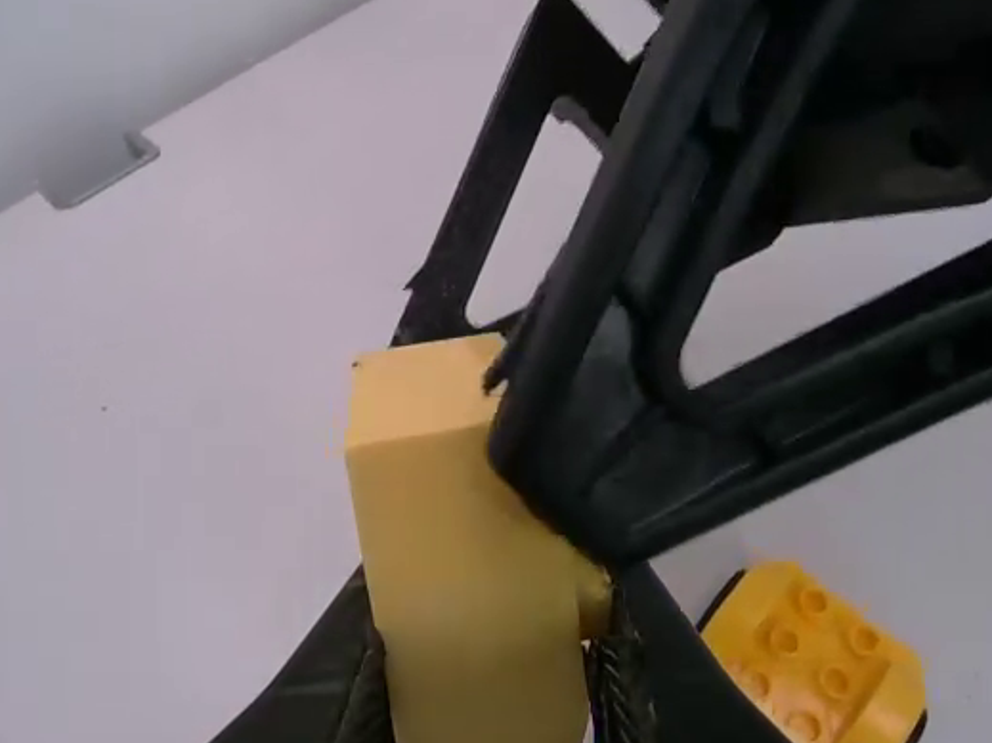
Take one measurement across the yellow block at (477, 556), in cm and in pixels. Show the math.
Real size ~ 1.8 cm
Opposite edges: (365, 577), (564, 540)
Apparent size = sqrt((564 - 365)**2 + (577 - 540)**2) = 202 px
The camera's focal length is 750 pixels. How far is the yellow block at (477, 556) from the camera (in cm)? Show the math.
Depth = focal length * real size / apparent size = 750 * 1.8 / 202 = 6.7 cm
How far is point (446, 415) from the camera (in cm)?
6.5
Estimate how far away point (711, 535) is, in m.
0.267
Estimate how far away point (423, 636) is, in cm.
6.3
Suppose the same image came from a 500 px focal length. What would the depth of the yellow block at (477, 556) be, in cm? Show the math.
Depth = focal length * real size / apparent size = 500 * 1.8 / 202 = 4.5 cm
